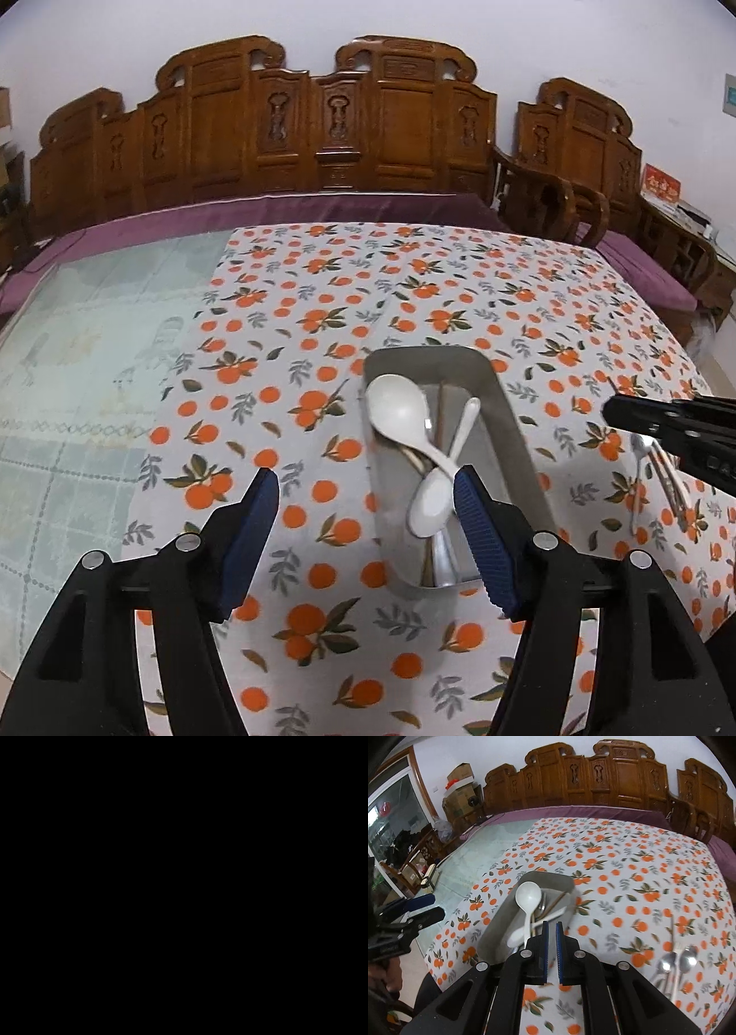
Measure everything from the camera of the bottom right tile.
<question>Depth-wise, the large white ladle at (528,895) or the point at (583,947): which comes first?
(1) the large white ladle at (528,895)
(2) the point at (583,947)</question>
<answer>2</answer>
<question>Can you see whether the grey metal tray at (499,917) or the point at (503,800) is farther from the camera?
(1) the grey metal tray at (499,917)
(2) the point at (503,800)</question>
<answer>2</answer>
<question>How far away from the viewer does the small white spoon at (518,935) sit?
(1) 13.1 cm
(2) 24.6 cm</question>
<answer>2</answer>
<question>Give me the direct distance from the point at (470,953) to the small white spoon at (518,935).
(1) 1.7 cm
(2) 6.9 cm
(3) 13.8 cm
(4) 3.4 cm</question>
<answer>3</answer>
